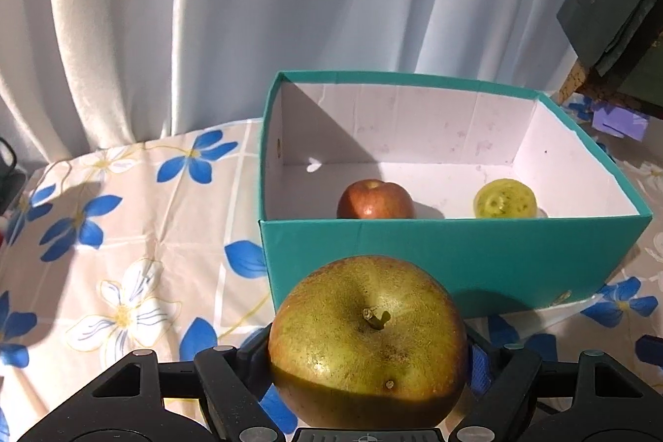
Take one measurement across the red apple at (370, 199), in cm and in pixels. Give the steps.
True span ≈ 5.7 cm
Edge pixels: (339, 199), (412, 199)
Span in pixels = 412 - 339 = 73 px
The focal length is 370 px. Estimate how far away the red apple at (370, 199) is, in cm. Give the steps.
Distance = focal length * true span / span in pixels = 370 * 5.7 / 73 = 28.9 cm
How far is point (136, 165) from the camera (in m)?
0.367
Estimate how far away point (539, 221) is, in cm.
19.7
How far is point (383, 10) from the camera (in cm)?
41.6
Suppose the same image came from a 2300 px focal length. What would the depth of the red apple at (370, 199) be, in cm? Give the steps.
Distance = focal length * true span / span in pixels = 2300 * 5.7 / 73 = 179.6 cm
